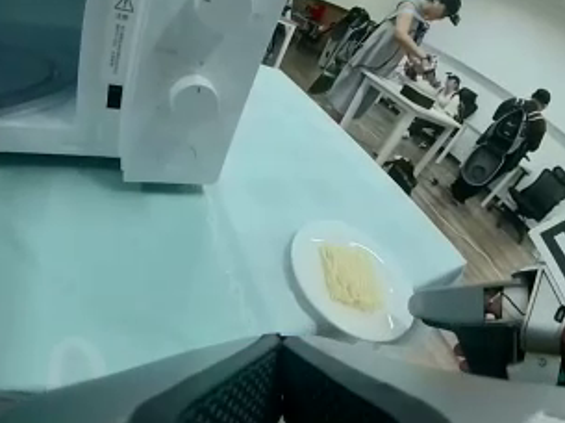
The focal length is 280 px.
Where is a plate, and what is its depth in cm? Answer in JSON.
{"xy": [388, 323], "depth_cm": 25.1}
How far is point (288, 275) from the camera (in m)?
0.26
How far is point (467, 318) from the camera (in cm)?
20.5
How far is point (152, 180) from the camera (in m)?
0.26
